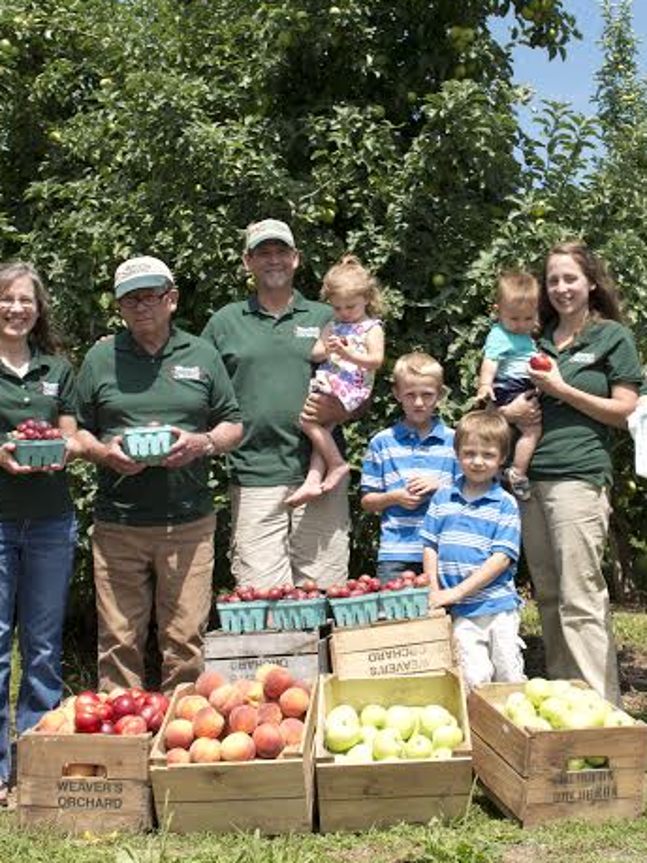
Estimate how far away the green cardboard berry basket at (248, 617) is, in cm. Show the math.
Edges: (216, 608), (273, 605)
Real span ≈ 25.3 cm
Span in pixels = √((273 − 216)² + (608 − 605)²) = 57 px
Focal length ≈ 1240 px
Distance = focal length × real span / span in pixels = 1240 × 25.3 / 57 = 550.4 cm
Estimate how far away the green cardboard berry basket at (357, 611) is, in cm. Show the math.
Edges: (331, 613), (378, 608)
Real span ≈ 20.9 cm
Span in pixels = √((378 − 331)² + (613 − 608)²) = 47 px
Distance = focal length × real span / span in pixels = 1240 × 20.9 / 47 = 551.4 cm
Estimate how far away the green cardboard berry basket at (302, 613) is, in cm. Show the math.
Edges: (269, 613), (328, 613)
Real span ≈ 26.2 cm
Span in pixels = 328 − 269 = 59 px
Distance = focal length × real span / span in pixels = 1240 × 26.2 / 59 = 550.6 cm
